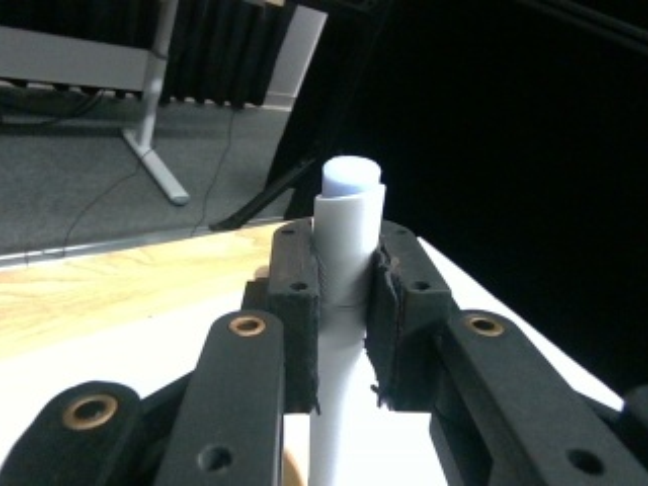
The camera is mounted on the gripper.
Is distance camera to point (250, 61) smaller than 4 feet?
no

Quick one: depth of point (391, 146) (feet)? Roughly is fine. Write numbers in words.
four feet

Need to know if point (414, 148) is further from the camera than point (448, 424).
yes

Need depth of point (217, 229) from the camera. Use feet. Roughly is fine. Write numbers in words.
five feet

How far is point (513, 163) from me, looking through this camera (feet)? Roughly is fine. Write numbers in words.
four feet

